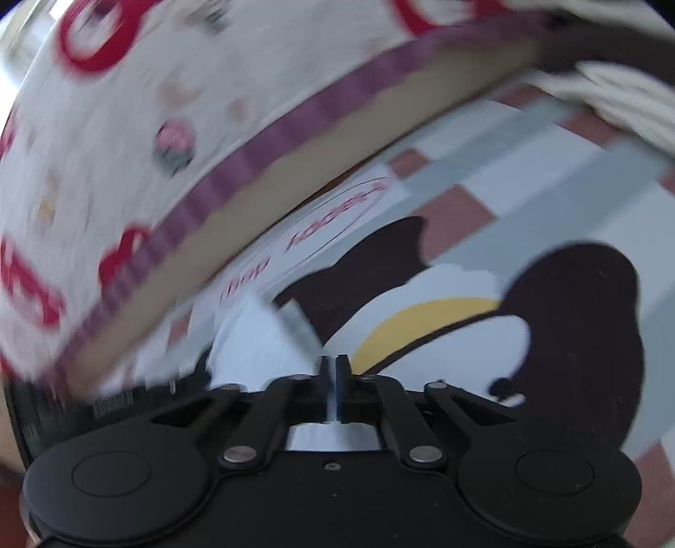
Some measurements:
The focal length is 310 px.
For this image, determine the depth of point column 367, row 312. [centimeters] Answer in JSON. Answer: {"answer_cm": 23.5}
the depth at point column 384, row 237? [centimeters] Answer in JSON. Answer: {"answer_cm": 27.7}
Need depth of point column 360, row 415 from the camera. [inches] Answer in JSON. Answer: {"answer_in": 3.6}
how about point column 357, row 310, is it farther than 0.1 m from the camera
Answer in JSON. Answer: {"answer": true}
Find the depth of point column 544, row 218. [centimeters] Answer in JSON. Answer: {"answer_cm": 18.1}
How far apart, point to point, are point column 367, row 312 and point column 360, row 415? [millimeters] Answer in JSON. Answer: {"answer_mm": 146}
